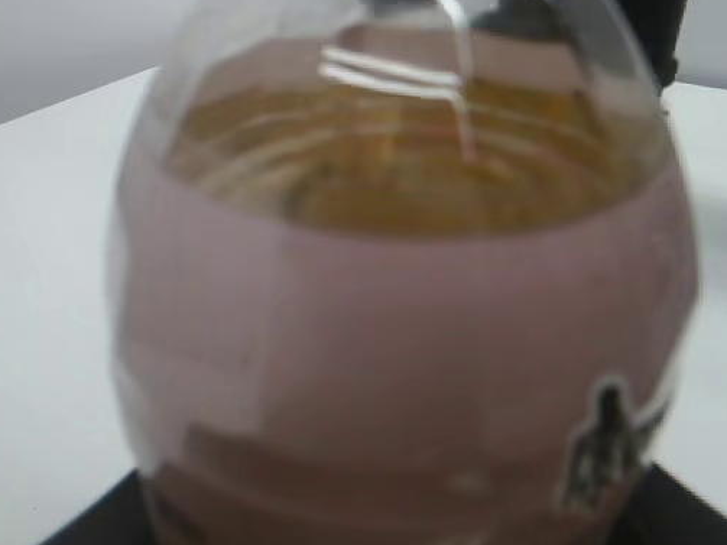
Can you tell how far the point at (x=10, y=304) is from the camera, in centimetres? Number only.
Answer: 31.8
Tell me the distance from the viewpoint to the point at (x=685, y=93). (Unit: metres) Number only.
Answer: 0.552
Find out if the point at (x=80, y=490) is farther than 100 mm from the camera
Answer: Yep.
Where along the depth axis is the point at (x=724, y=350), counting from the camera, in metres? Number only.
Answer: 0.290
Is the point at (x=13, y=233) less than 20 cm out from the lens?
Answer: Nope.
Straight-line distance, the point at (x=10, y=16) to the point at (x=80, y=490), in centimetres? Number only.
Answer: 46.8
